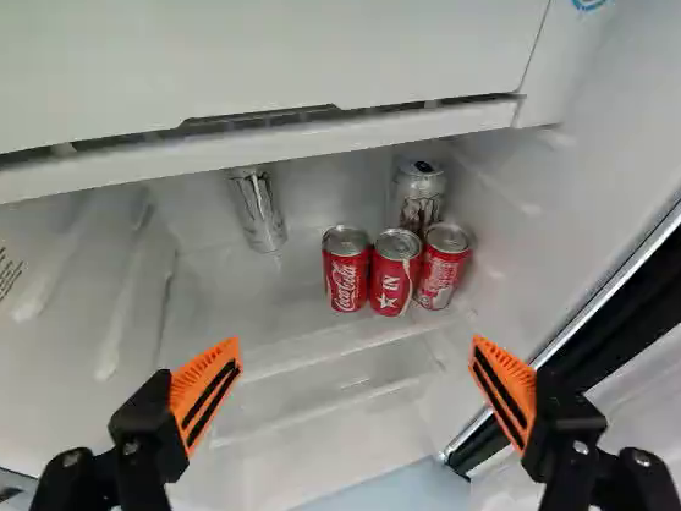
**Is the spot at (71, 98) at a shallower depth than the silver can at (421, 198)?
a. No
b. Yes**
b

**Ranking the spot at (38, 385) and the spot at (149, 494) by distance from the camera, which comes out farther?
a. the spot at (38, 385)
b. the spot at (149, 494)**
a

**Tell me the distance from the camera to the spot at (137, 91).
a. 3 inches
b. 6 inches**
b

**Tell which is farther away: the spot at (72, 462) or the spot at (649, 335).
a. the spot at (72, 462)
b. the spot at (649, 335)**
b

